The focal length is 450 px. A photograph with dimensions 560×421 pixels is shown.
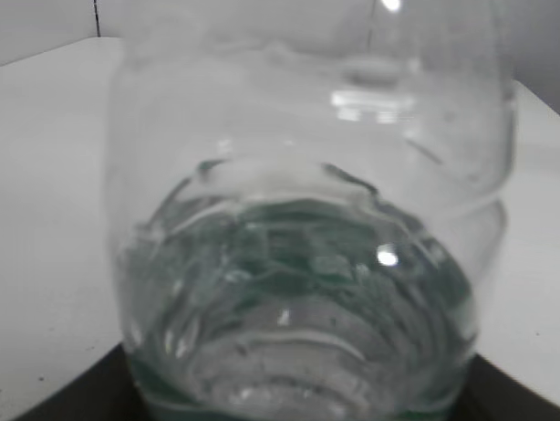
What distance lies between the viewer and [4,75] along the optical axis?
0.44 meters

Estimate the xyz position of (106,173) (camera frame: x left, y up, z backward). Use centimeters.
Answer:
(11.3, 2.4, -29.2)

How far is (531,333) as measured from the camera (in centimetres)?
19.8

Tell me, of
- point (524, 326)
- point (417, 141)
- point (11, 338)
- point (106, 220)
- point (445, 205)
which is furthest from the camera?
point (417, 141)

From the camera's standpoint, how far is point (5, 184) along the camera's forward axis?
27.0 centimetres

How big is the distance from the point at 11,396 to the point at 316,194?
18.7 centimetres

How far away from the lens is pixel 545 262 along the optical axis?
24.3 cm

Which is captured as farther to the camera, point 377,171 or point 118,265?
point 377,171

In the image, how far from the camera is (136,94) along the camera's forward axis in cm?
41.4

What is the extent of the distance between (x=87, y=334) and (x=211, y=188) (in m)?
0.13

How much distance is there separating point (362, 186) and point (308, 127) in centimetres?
10.6

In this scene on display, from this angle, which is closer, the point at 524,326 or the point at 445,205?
the point at 524,326

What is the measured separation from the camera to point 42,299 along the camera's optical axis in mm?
193

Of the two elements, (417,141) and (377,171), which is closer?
(377,171)

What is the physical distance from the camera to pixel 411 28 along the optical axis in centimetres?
51.6

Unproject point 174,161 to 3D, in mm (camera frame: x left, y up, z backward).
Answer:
(74, 35, -314)

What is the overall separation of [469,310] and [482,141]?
0.23 metres

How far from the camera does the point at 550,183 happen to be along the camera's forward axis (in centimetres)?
32.7

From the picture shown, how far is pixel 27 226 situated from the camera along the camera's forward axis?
0.24 metres

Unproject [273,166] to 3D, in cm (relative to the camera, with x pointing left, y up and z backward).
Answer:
(0.5, 3.1, -31.6)

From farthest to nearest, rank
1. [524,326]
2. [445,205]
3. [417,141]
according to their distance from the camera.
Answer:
[417,141], [445,205], [524,326]

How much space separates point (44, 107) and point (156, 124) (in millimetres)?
101

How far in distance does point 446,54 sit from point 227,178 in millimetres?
352
